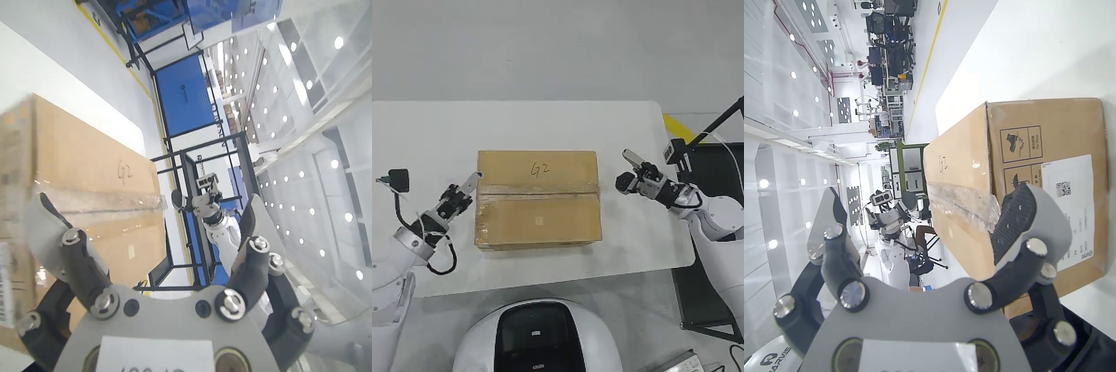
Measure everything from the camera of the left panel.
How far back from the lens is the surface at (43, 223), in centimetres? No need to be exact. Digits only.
8
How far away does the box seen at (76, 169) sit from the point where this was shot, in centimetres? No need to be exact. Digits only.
17
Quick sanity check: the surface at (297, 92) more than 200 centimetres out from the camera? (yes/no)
Yes
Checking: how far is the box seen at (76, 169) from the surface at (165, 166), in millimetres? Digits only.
2910
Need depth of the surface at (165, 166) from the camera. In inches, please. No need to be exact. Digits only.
120
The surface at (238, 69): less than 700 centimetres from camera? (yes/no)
Yes
